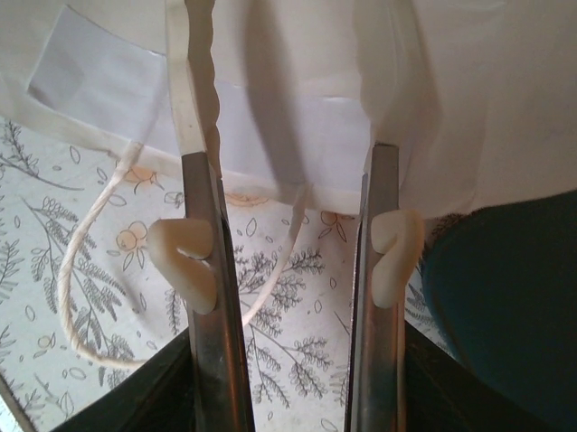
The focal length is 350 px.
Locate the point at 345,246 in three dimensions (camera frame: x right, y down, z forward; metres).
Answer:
(0.031, 0.017, 0.193)

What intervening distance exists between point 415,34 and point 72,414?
26.4 centimetres

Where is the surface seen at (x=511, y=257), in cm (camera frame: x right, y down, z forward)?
(12.6, 2.3, 19.7)

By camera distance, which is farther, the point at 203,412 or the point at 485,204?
the point at 485,204

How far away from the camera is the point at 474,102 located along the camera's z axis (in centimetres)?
18.9

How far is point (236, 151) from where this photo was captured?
0.605 ft

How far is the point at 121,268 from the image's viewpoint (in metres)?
0.18

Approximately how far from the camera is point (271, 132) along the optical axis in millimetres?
186

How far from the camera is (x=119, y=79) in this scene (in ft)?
0.58

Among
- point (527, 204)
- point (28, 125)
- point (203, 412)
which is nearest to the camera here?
point (203, 412)

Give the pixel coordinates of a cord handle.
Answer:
(77, 239)

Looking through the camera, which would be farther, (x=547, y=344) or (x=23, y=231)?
(x=547, y=344)

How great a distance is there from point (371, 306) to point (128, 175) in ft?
0.50

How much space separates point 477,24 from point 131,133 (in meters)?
0.19

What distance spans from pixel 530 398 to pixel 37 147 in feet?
0.99

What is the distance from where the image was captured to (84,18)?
0.17 metres

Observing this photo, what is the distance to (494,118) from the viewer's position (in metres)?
0.19

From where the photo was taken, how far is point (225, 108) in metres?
0.18
